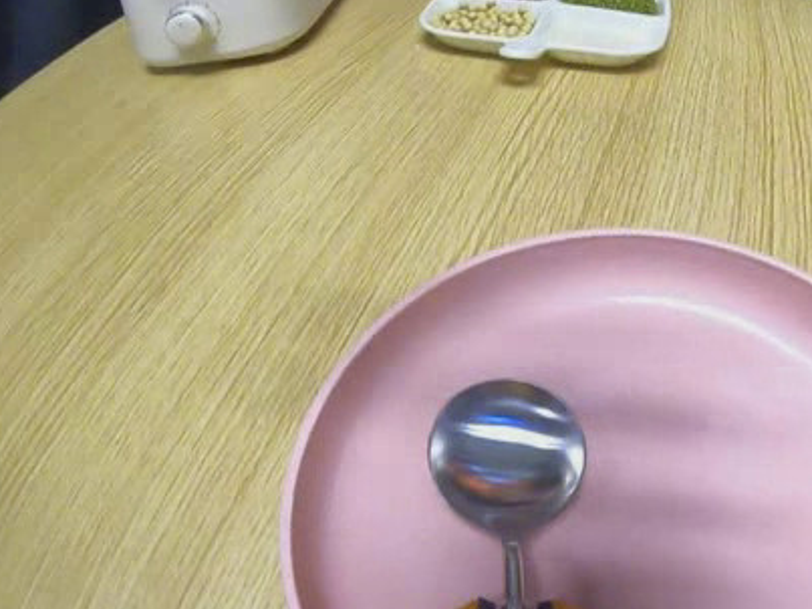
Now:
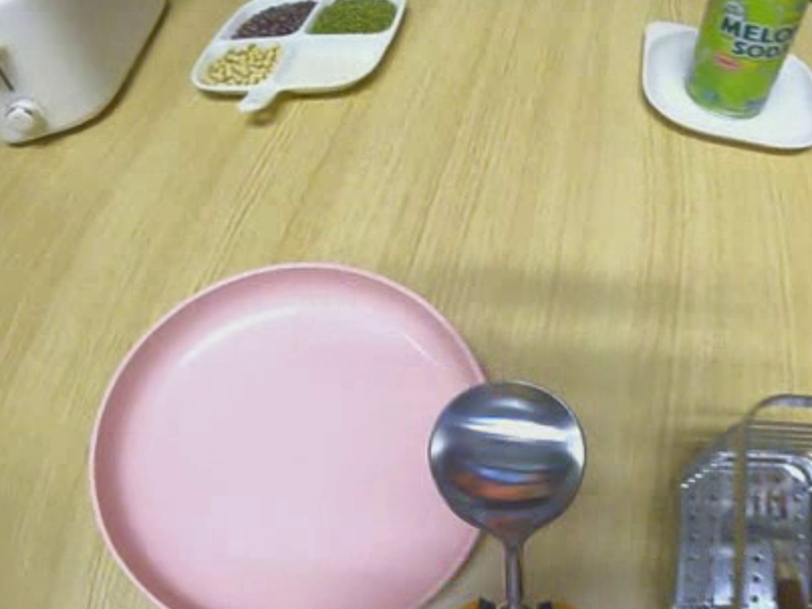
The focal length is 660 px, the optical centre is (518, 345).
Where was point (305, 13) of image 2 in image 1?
out of view
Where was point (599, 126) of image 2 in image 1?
out of view
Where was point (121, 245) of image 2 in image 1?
[322, 192]
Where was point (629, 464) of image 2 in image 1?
out of view
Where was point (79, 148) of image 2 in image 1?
[252, 81]
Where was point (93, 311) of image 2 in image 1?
[270, 273]
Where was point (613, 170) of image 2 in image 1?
out of view
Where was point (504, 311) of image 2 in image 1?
out of view
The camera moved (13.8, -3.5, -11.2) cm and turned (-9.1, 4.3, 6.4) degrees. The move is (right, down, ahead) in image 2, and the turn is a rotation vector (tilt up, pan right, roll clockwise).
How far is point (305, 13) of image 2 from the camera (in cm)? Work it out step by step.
In image 1: out of view, so can't triangulate
Estimated depth ~ 46.9 cm
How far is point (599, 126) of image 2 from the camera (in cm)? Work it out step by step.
In image 1: out of view, so can't triangulate
Estimated depth ~ 42.6 cm
